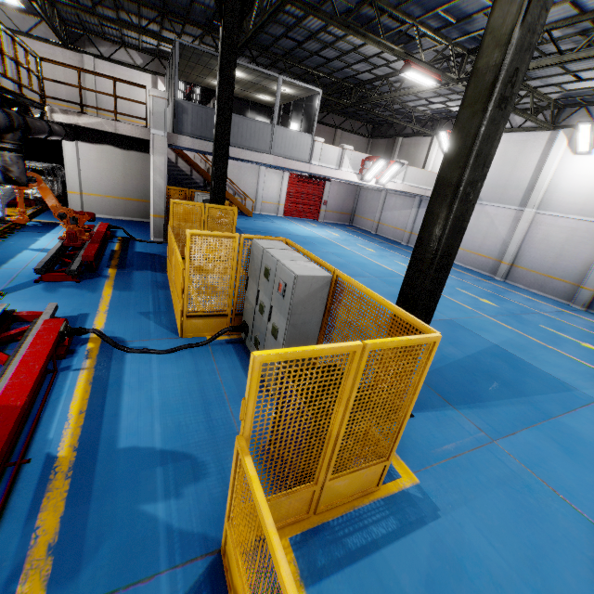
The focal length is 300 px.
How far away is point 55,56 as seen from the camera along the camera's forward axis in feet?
57.0

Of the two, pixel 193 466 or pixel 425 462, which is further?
pixel 425 462

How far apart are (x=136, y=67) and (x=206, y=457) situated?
2438cm

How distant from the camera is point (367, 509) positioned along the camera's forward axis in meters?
3.52

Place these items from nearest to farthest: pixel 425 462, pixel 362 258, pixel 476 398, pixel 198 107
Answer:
pixel 425 462 < pixel 476 398 < pixel 198 107 < pixel 362 258

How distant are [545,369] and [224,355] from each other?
8.16 meters

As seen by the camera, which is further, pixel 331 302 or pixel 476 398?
pixel 476 398

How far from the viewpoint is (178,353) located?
5.66 meters

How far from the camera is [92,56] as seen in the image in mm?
17938

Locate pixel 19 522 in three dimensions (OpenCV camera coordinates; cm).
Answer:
(-263, 214, 282)

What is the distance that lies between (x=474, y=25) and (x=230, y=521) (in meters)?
14.9

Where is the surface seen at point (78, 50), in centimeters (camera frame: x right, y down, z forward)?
(-1297, -1462, 1762)

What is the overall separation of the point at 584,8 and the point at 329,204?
21083mm

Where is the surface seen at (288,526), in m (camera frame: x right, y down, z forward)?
(-0.09, 2.47, 3.19)

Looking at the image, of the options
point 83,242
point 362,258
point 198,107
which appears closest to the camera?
point 83,242

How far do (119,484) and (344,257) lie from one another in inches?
553

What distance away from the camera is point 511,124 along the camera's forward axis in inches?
672

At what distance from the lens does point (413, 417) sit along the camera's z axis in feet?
16.9

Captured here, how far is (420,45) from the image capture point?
10695 mm

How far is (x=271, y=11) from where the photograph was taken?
9.36 metres

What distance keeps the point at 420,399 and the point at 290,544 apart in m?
3.61

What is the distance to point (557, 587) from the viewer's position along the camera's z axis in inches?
122

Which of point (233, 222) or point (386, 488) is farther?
point (233, 222)
